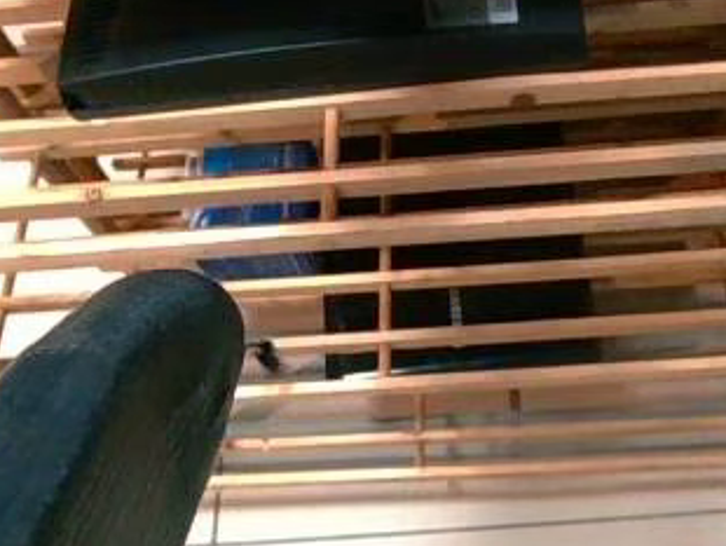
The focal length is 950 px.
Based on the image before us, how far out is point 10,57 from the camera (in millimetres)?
551

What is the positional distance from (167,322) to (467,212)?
13.75 inches

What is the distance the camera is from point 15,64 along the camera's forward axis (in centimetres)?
53.5

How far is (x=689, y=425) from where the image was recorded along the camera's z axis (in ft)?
2.539

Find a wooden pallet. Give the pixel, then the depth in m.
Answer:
[418,165], 0.437 m

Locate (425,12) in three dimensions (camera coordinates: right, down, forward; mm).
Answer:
(29, -119, 427)

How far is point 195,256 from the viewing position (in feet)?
1.504

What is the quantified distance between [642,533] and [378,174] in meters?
0.486

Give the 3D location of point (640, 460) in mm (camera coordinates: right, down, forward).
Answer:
(231, 156, 775)

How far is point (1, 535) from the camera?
0.207ft

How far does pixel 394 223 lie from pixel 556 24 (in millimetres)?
117

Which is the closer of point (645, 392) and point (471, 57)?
point (471, 57)

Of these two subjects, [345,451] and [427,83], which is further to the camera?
[345,451]

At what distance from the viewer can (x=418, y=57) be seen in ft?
1.424

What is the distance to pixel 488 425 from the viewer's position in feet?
2.653

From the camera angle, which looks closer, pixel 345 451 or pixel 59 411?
pixel 59 411

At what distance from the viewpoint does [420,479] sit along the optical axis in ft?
2.663

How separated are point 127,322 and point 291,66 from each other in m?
0.373
